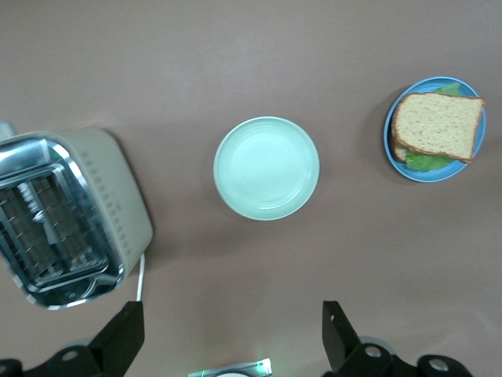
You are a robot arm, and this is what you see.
Q: Suppose the toaster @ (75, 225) gets flicked horizontally so it crosses the whole picture before leaving. Does it go left or right?
1. right
2. left
A: 1
Q: Would a gripper entering from the left border of the photo reach the toaster sooner than one entering from the right border?
1. no
2. yes
A: 2
